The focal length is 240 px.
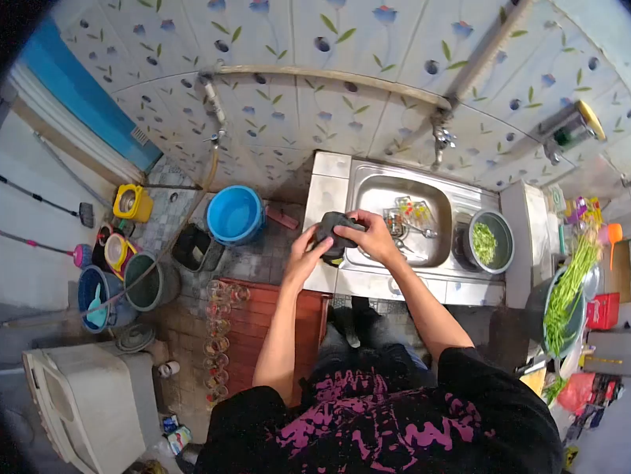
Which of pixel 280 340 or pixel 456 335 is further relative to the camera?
pixel 280 340

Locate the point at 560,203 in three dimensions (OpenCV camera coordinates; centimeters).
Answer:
(122.1, -19.0, 73.1)

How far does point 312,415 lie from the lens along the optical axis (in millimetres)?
286

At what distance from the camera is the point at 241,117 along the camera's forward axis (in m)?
0.723

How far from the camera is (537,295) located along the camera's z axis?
57.3cm

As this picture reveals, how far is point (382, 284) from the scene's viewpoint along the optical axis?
73.7 centimetres

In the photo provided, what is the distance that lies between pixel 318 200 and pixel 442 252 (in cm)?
51.2

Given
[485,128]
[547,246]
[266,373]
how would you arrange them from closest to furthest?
1. [266,373]
2. [485,128]
3. [547,246]

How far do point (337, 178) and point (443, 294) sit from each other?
555 mm

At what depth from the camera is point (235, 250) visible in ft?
4.789

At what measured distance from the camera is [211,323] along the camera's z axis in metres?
0.760

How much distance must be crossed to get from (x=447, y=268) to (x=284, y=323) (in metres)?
0.641

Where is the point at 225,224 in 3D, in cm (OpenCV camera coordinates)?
(-53.0, -7.7, 135.2)

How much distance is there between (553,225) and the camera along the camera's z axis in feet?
3.150

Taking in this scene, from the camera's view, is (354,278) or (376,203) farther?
(376,203)

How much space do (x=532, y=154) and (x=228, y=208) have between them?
1433 millimetres

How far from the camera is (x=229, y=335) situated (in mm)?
798

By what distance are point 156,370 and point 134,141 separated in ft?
5.476

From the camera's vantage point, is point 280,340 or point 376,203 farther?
point 376,203

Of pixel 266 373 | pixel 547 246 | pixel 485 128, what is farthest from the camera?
pixel 547 246

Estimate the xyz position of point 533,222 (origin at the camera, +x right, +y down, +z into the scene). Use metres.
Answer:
(0.805, -0.066, 0.631)

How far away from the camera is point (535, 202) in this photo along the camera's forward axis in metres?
0.647

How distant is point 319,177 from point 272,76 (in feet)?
1.282
